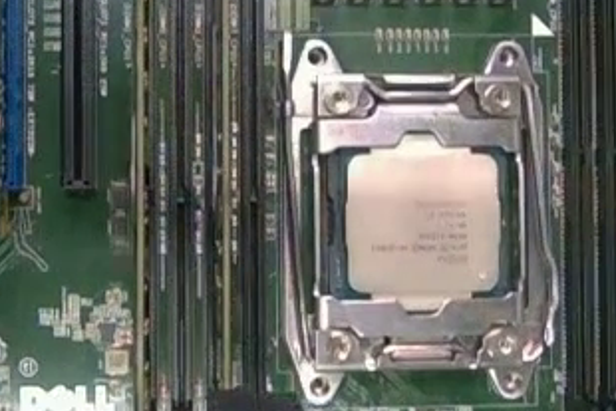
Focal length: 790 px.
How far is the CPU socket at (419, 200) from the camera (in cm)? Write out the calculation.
True span: about 8.2 cm
Edges: (419, 76), (419, 368)
Apparent span = 368 - 76 = 292 px
Distance from the camera = focal length * true span / apparent span = 790 * 8.2 / 292 = 22.2 cm
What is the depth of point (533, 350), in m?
0.222
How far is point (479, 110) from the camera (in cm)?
22.5
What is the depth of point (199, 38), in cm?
22.4
